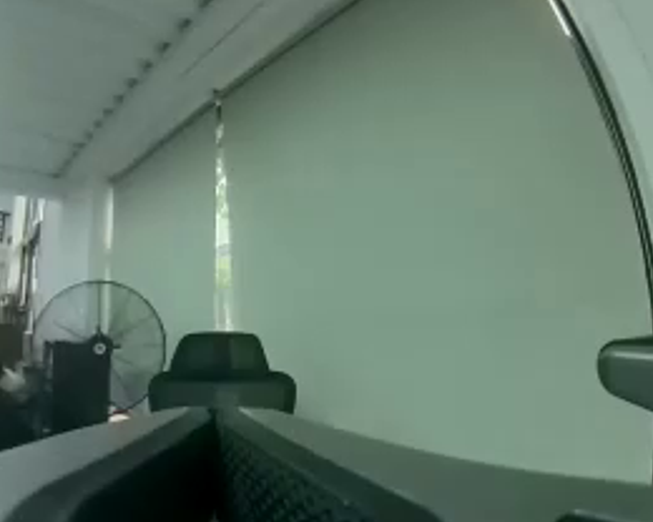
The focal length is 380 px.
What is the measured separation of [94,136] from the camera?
2933 mm

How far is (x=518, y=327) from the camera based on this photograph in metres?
1.21

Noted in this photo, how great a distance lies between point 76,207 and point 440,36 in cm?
360.2

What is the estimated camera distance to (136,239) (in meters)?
2.75

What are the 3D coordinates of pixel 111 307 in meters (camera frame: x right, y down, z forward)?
(-1.323, 0.320, 2.129)

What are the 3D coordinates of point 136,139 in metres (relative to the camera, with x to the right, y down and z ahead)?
(-1.482, -0.982, 2.675)

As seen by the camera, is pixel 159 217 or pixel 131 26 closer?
pixel 131 26

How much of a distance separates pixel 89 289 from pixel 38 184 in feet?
8.26

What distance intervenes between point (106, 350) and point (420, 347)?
181.5 centimetres

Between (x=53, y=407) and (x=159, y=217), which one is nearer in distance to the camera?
(x=53, y=407)

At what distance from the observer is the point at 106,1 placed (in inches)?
62.78

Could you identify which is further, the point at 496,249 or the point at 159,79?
the point at 159,79

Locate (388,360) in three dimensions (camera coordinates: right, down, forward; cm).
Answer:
(23.7, 37.1, 147.0)

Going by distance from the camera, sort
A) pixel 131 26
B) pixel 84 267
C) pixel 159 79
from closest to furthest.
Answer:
pixel 131 26
pixel 159 79
pixel 84 267

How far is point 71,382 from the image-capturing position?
2.05 metres

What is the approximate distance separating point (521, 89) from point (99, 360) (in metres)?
2.59

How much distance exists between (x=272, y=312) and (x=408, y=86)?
3.869 feet

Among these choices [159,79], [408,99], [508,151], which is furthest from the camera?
[159,79]

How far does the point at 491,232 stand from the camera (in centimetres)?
128.4

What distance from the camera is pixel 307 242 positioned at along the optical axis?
69.02 inches

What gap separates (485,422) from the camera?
124.1 centimetres

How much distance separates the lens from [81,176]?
3.31m

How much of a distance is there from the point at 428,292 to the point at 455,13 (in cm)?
107.9
